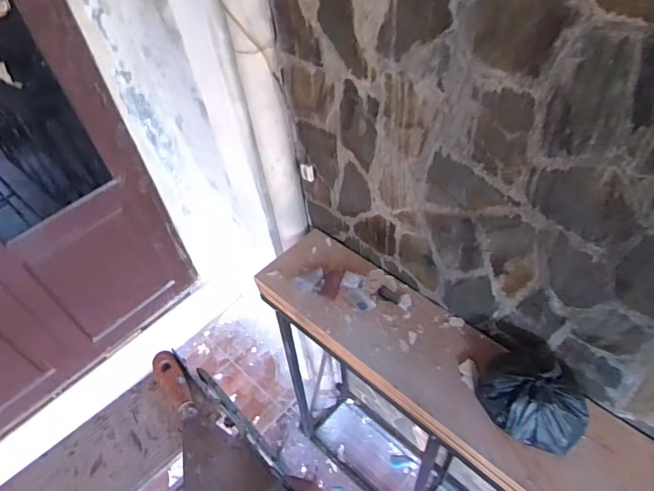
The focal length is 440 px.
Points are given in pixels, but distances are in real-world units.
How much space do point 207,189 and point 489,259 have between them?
1.659 m

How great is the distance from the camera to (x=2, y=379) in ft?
6.735

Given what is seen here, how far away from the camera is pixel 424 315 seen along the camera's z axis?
53.21 inches

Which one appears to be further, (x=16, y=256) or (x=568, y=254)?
(x=16, y=256)

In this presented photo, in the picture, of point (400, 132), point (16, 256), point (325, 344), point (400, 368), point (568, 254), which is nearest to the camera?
point (568, 254)

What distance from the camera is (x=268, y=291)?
144.0 centimetres

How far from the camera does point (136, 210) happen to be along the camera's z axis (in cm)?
214.3

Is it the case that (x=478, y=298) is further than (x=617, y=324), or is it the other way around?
(x=478, y=298)

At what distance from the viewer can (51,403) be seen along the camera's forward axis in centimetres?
225.3

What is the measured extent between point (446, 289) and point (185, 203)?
1.550m

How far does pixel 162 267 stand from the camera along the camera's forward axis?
2428mm

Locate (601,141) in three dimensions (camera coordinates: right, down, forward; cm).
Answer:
(46.2, -17.4, 74.6)

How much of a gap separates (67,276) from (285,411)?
4.315ft

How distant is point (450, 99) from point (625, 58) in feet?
1.042

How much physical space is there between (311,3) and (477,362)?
1006mm

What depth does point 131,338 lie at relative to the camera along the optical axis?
2.424 metres

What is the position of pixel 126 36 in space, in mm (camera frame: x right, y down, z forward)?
(-800, -833, 1770)

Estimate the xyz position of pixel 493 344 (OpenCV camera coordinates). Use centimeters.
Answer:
(48.9, 28.9, 129.9)

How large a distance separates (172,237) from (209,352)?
2.640 feet

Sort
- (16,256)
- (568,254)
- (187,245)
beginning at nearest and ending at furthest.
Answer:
(568,254) → (16,256) → (187,245)

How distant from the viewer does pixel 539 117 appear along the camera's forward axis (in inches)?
31.15

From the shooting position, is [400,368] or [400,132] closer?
[400,132]

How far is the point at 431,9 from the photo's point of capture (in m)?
0.805
